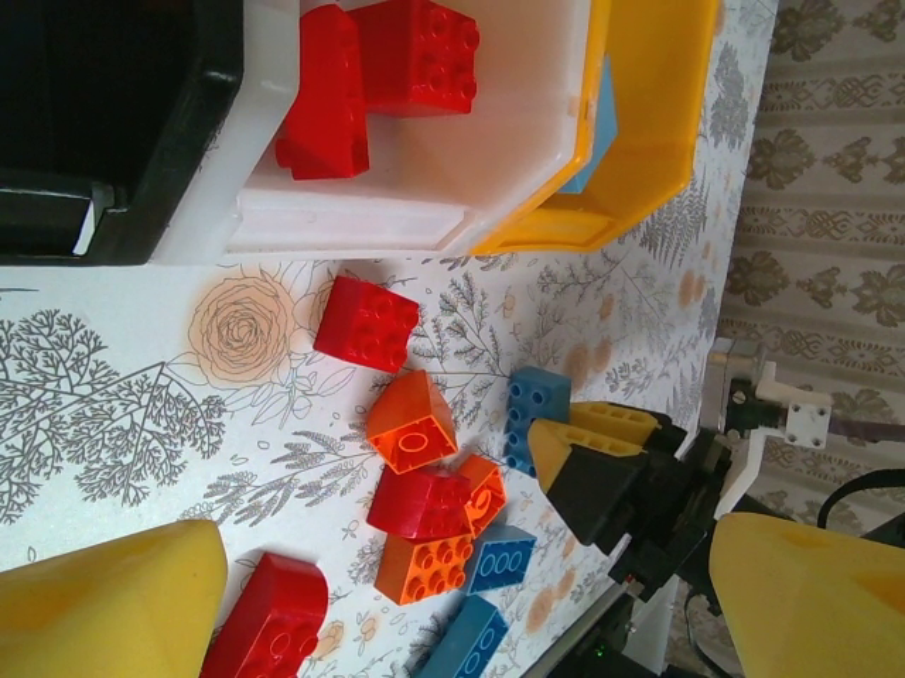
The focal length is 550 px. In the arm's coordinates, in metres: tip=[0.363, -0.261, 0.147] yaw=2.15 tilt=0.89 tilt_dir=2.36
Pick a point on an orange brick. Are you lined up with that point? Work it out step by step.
Orange brick: pixel (419, 571)
Where the gripper would land if lowered straight down: (150, 379)
Offset right in the image ≈ 0.100 m
Offset up in the image ≈ -0.127 m
Image right, in the arm's axes = (cos(yaw), sin(yaw)) = (cos(2.15), sin(2.15)) = (-0.547, 0.837)
Image up, in the arm's axes = (-sin(yaw), cos(yaw)) = (-0.837, -0.547)
Move = offset right × image right + offset up × image up = 0.100 × (-0.547, 0.837) + (-0.127) × (-0.837, -0.547) = (0.052, 0.153) m
Goal = tip + move = (0.363, -0.261) + (0.052, 0.153) = (0.415, -0.108) m
Length of the move = √(0.052² + 0.153²) = 0.162 m
Lined up (within 0.02 m)? 0.162 ≥ 0.02, so no
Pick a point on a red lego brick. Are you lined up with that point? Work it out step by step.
Red lego brick: pixel (369, 321)
Where the gripper would land if lowered straight down: (150, 379)
Offset right in the image ≈ 0.074 m
Offset up in the image ≈ 0.008 m
Image right, in the arm's axes = (cos(yaw), sin(yaw)) = (cos(2.15), sin(2.15)) = (-0.547, 0.837)
Image up, in the arm's axes = (-sin(yaw), cos(yaw)) = (-0.837, -0.547)
Move = offset right × image right + offset up × image up = 0.074 × (-0.547, 0.837) + 0.008 × (-0.837, -0.547) = (-0.047, 0.058) m
Goal = tip + move = (0.363, -0.261) + (-0.047, 0.058) = (0.316, -0.203) m
Length of the move = √((-0.047)² + 0.058²) = 0.075 m
Lined up (within 0.02 m)? 0.075 ≥ 0.02, so no
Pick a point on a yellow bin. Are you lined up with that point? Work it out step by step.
Yellow bin: pixel (661, 38)
Where the gripper would land if lowered straight down: (150, 379)
Offset right in the image ≈ 0.233 m
Offset up in the image ≈ 0.125 m
Image right, in the arm's axes = (cos(yaw), sin(yaw)) = (cos(2.15), sin(2.15)) = (-0.547, 0.837)
Image up, in the arm's axes = (-sin(yaw), cos(yaw)) = (-0.837, -0.547)
Move = offset right × image right + offset up × image up = 0.233 × (-0.547, 0.837) + 0.125 × (-0.837, -0.547) = (-0.232, 0.127) m
Goal = tip + move = (0.363, -0.261) + (-0.232, 0.127) = (0.131, -0.134) m
Length of the move = √((-0.232)² + 0.127²) = 0.264 m
Lined up (within 0.02 m)? 0.264 ≥ 0.02, so no
